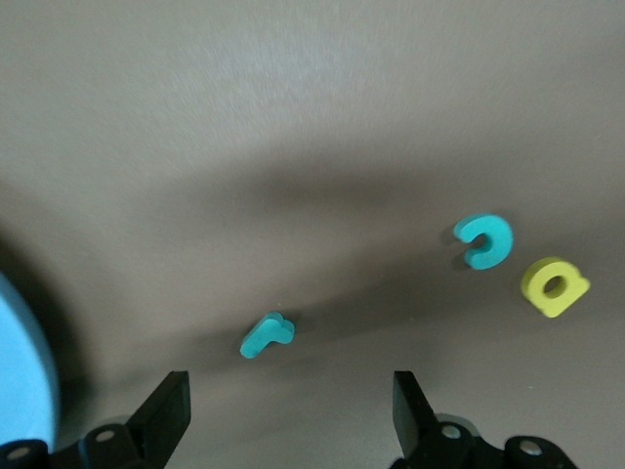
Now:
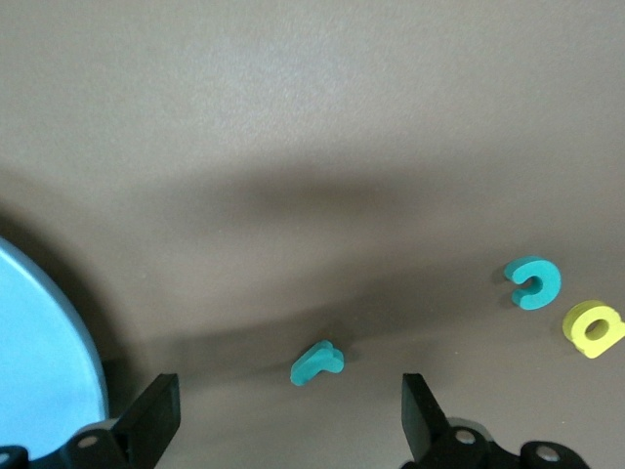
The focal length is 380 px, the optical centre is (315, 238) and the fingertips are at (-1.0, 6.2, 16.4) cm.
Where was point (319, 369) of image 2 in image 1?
[268, 340]
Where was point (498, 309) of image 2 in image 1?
[451, 271]
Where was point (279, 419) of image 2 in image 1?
[235, 394]
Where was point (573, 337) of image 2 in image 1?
[531, 296]
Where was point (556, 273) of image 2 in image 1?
[506, 228]
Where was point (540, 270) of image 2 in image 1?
[489, 226]
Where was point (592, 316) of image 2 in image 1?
[549, 273]
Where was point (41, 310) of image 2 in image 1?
out of view
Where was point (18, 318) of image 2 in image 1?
out of view
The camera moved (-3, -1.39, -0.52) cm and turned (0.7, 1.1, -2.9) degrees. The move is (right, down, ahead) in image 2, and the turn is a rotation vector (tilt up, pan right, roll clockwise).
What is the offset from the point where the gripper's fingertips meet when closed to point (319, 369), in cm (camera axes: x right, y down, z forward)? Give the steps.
Match in image 1: (268, 340)
Lens distortion: small
Corrected for the turn = (268, 340) rotated by (-0.7, -1.1, 2.9) degrees = (255, 343)
Parallax in x = 255 - 319 = -64 px
Pixels from centre = 255 - 315 = -60 px
Depth = (focal length × move right - pixels from centre × move ahead) / parallax = (380 × (-3) - (-60) × (-0.52)) / (-64) = (-1140 - 31.2) / (-64) = -1171.2 / (-64) = 18.3 cm
Right of the camera = (x - centre x) × depth / focal length = (319 - 315) × 18.3 / 380 = 0.2 cm
Down from the camera = (y - centre y) × depth / focal length = (369 - 238) × 18.3 / 380 = 6.3 cm
Offset = (right, down, depth) - fingertips = (0.2, 6.3, 18.3) - (-1.0, 6.2, 16.4) = (1.2, 0.1, 1.9) cm
Between the fingers? no
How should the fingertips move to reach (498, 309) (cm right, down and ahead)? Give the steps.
Match in image 1: (451, 271)
Lens distortion: small
Corrected for the turn = (451, 271) rotated by (-0.7, -1.1, 2.9) degrees = (441, 282)
Parallax in x = 441 - 498 = -57 px
Pixels from centre = 441 - 315 = 126 px
Depth = (focal length × move right - pixels from centre × move ahead) / parallax = (380 × (-3) - 126 × (-0.52)) / (-57) = (-1140 - (-65.52)) / (-57) = -1074.48 / (-57) = 18.9 cm
Right of the camera = (x - centre x) × depth / focal length = (498 - 315) × 18.9 / 380 = 9.1 cm
Down from the camera = (y - centre y) × depth / focal length = (309 - 238) × 18.9 / 380 = 3.5 cm
Offset = (right, down, depth) - fingertips = (9.1, 3.5, 18.9) - (-1.0, 6.2, 16.4) = (10.1, -2.7, 2.5) cm
Between the fingers? no
